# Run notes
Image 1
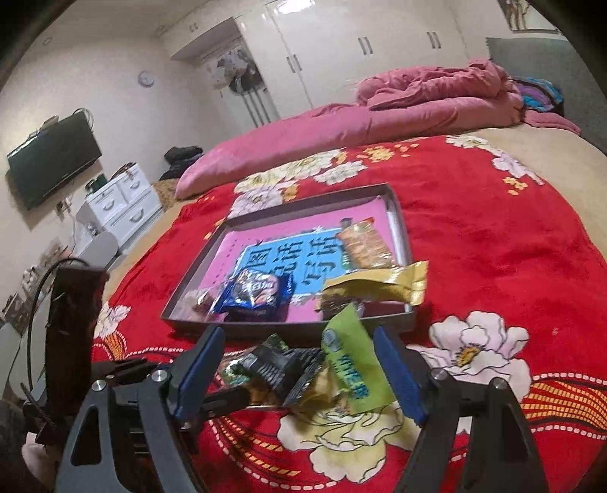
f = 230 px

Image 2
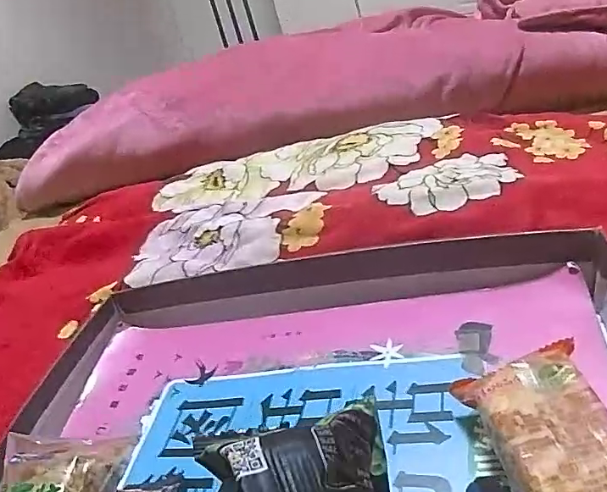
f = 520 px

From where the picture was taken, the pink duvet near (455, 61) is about 57.4 centimeters away.
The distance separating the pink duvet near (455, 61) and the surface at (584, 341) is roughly 45.7 centimeters.
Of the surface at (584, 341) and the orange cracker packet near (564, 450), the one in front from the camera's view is the orange cracker packet near (564, 450).
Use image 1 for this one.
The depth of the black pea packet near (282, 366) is 15.3 centimeters.
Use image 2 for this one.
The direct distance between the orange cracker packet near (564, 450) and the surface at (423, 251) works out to 14.7 centimeters.
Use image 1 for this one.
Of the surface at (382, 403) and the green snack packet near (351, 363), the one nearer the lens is the surface at (382, 403).
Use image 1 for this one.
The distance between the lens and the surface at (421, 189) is 30.2 centimeters.
